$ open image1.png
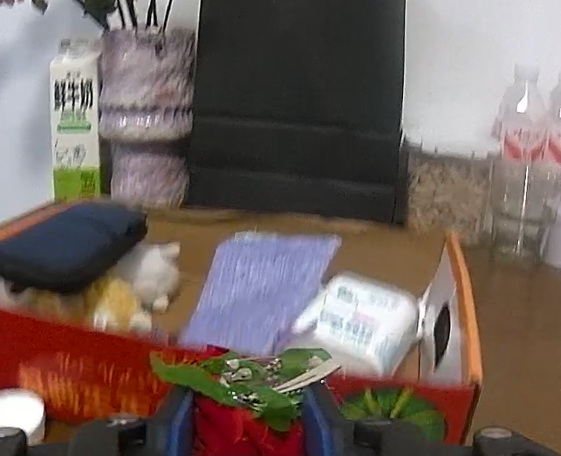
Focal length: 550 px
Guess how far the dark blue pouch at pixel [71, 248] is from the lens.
about 0.343 m
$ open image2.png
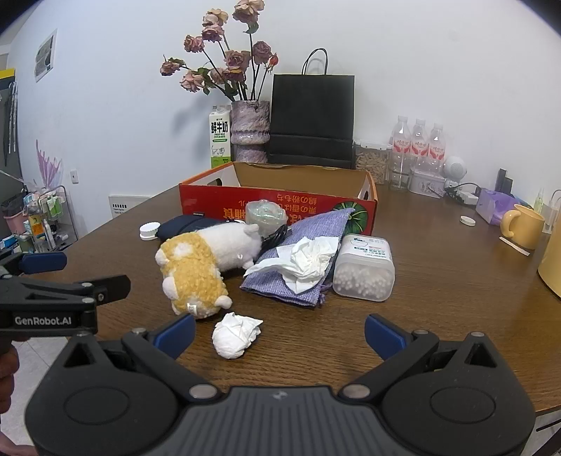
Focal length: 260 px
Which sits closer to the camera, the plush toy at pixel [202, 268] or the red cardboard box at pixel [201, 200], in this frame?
the plush toy
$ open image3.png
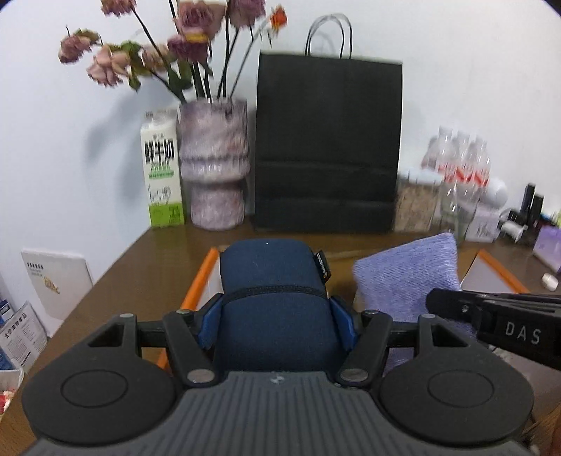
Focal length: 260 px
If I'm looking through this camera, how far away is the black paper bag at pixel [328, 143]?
about 0.433 m
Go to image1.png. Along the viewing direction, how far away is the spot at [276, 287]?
about 0.375 m
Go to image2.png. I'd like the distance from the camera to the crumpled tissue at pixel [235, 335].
about 0.208 m
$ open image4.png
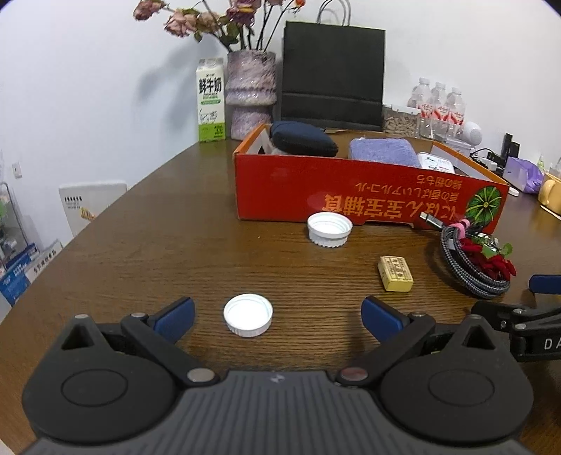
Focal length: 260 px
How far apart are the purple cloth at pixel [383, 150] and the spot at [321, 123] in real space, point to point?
about 0.302 m
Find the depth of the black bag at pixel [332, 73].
about 0.556 m
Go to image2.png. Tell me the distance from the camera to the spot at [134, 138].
about 1.041 m
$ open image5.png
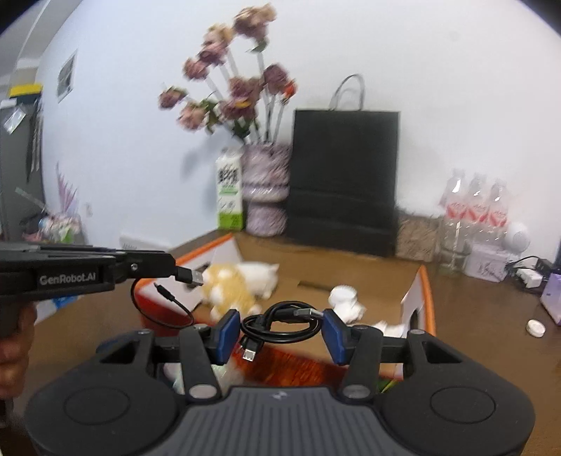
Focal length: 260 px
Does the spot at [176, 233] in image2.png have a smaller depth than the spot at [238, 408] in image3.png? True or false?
false
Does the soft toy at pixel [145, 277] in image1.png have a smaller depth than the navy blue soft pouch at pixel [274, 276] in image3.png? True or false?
false
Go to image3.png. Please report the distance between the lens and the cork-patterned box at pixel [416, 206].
about 0.475 m
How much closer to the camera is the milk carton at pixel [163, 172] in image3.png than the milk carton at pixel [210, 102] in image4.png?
0.150 m
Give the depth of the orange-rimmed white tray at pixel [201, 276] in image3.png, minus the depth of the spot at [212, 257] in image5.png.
-0.202 m
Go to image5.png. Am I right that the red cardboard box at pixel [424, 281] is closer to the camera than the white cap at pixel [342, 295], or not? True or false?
true
